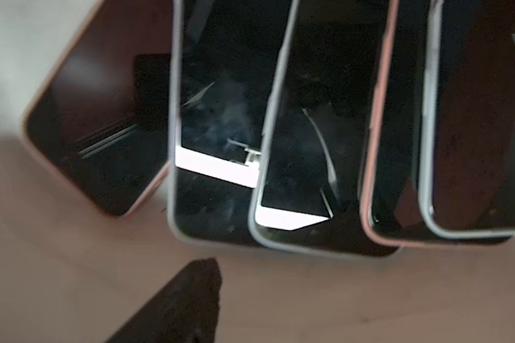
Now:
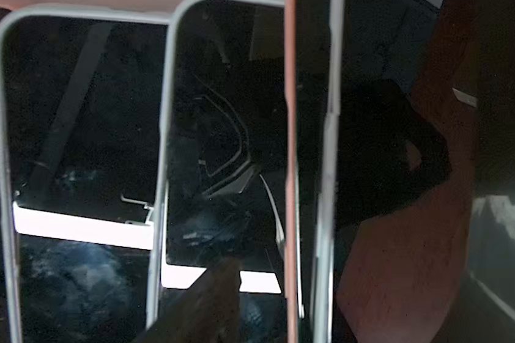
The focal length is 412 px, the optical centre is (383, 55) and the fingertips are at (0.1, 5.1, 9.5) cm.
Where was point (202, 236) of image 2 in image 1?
[313, 77]
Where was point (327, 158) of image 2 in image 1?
[432, 35]
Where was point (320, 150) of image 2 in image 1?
[425, 29]
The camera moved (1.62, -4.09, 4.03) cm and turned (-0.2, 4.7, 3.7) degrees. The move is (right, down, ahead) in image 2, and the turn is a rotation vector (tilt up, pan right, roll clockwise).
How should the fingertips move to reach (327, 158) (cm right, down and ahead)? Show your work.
In image 1: (432, 35)
Lens distortion: small
With the camera's turn undone = (432, 35) rotated by (0.2, -4.7, -3.7) degrees = (397, 32)
Disparity in y = 32 - 158 = -126 px
Pixels from centre = 32 - 55 = -23 px
Depth = (focal length * move down - pixels from centre * move ahead) / disparity = (412 * (-4.09) - (-23) * 4.03) / (-126) = (-1685.08 - (-92.69)) / (-126) = -1592.39 / (-126) = 12.6 cm
Right of the camera ~ -1.7 cm
Down from the camera ~ 3.0 cm
From the fingertips = (right, down, depth) - fingertips = (-1.7, 3.0, 12.6) - (0.1, 5.1, 9.5) = (-1.8, -2.1, 3.1) cm
Is that point where the fingertips would close? no
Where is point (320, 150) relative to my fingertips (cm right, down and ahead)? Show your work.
In image 1: (425, 29)
Lens distortion: small
With the camera's turn undone = (425, 29) rotated by (0.2, -4.7, -3.7) degrees = (389, 26)
Disparity in y = 26 - 150 = -124 px
Pixels from centre = 26 - 55 = -29 px
Depth = (focal length * move down - pixels from centre * move ahead) / disparity = (412 * (-4.09) - (-29) * 4.03) / (-124) = (-1685.08 - (-116.87)) / (-124) = -1568.21 / (-124) = 12.6 cm
Right of the camera ~ -1.9 cm
Down from the camera ~ 2.7 cm
From the fingertips = (right, down, depth) - fingertips = (-1.9, 2.7, 12.6) - (0.1, 5.1, 9.5) = (-2.0, -2.4, 3.1) cm
Is that point where the fingertips would close? no
